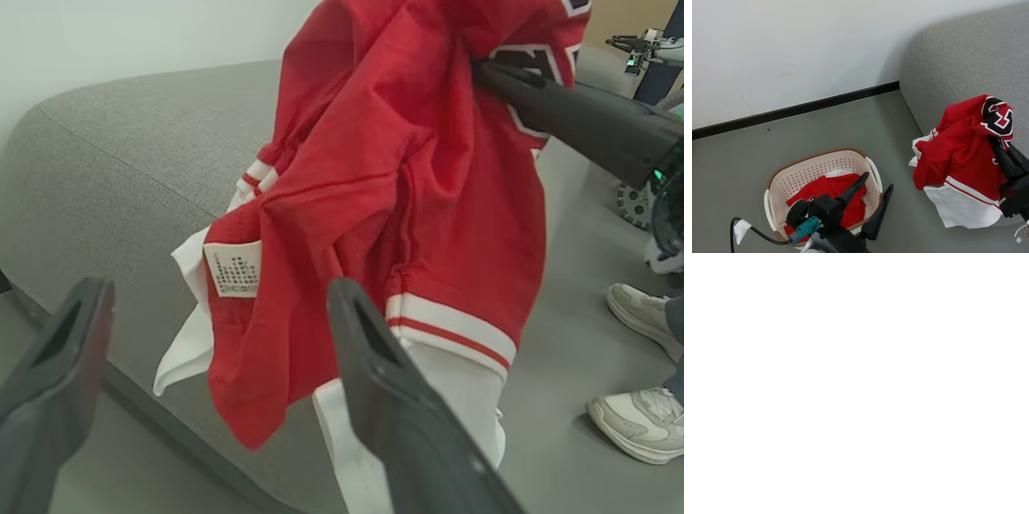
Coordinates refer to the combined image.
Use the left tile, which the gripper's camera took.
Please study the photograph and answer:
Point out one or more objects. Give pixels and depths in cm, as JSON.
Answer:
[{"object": "hanging jersey", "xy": [392, 183], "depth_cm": 21.0}]

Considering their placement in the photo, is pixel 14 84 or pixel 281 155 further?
pixel 14 84

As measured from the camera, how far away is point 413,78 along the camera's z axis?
0.21m

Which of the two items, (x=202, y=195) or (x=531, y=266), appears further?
(x=202, y=195)

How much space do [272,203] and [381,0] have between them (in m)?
0.09

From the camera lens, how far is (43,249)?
522 millimetres

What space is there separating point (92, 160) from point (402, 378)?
0.48 m

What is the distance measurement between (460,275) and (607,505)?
70.7 cm

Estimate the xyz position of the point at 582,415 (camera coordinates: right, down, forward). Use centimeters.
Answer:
(37.9, 25.6, 94.1)

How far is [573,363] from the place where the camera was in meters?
1.06

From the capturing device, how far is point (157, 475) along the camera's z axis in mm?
564

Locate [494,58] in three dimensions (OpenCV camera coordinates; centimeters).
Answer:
(6.0, -8.0, 23.6)

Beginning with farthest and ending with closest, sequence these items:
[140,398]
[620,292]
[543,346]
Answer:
1. [620,292]
2. [543,346]
3. [140,398]

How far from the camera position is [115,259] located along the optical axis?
481mm

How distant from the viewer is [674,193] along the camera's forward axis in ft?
0.73

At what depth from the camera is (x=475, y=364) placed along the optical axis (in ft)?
0.80

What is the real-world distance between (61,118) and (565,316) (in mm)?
1057

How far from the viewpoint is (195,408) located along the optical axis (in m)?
0.49
